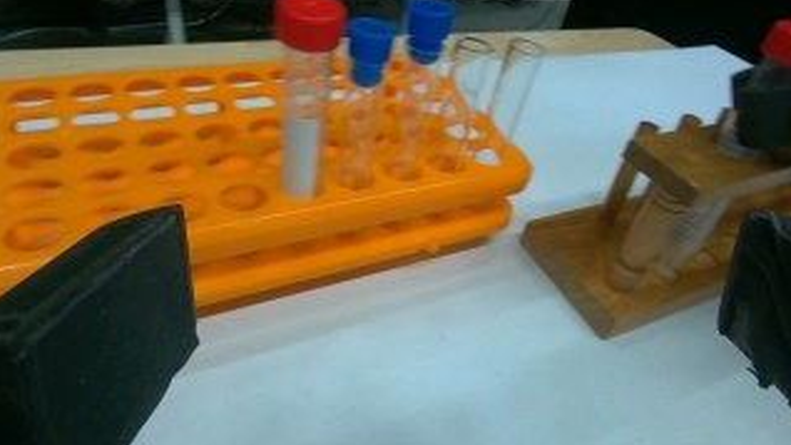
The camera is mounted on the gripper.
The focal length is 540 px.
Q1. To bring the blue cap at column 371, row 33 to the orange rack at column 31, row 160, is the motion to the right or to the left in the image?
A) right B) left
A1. B)

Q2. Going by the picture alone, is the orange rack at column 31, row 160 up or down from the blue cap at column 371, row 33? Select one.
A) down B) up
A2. A)

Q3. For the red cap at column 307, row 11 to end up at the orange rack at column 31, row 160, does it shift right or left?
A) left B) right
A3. A)

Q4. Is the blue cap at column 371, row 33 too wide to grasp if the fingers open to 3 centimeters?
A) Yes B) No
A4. B)

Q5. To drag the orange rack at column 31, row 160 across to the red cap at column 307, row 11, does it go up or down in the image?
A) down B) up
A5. B)

